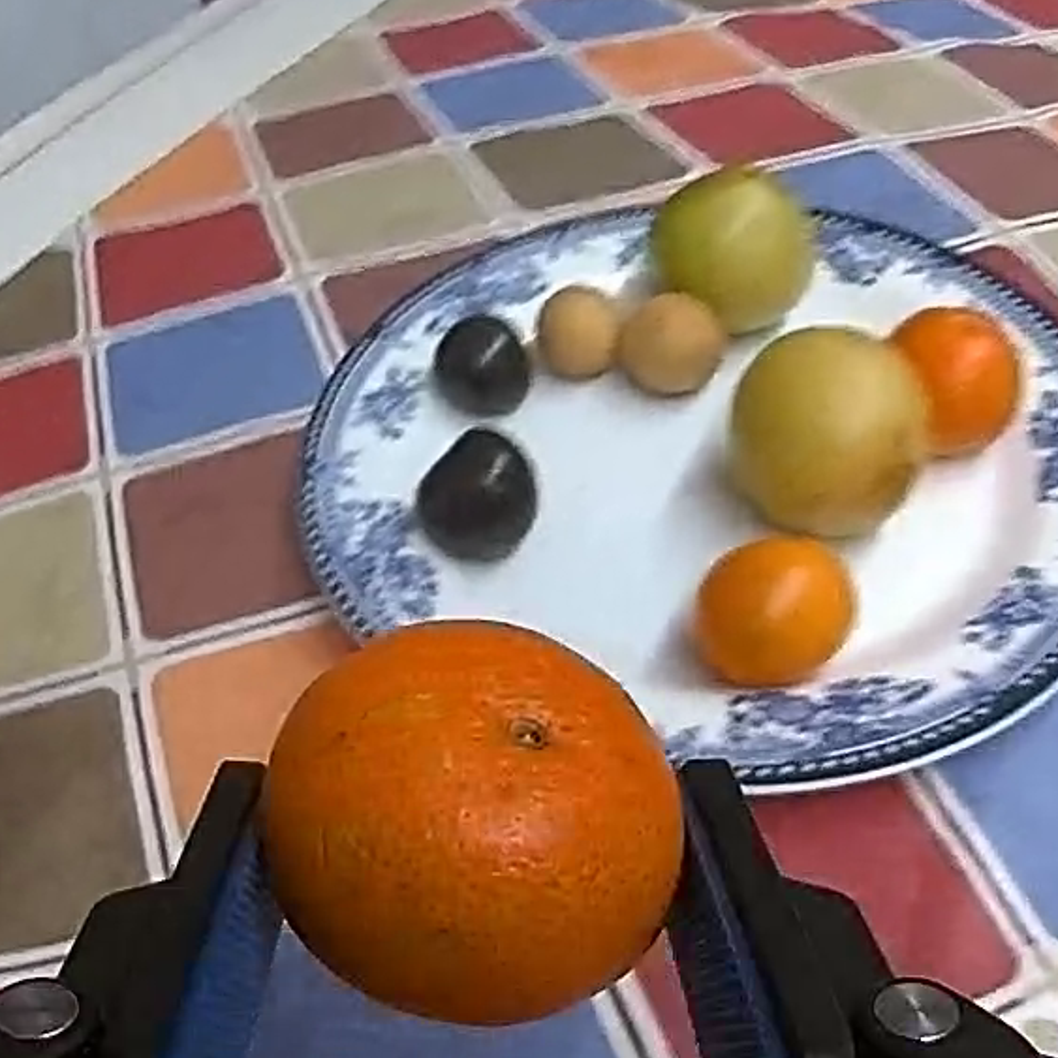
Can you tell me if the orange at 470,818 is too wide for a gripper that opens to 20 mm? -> Yep.
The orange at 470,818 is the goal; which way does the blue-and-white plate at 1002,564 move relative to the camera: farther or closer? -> Closer.
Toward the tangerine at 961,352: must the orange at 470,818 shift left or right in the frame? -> Right.
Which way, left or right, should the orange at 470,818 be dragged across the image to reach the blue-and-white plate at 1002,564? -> Right.
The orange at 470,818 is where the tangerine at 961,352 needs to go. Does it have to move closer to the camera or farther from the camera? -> Closer.
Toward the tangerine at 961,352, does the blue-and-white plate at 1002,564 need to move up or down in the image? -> Up.
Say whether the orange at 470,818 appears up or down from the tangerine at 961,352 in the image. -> Down.
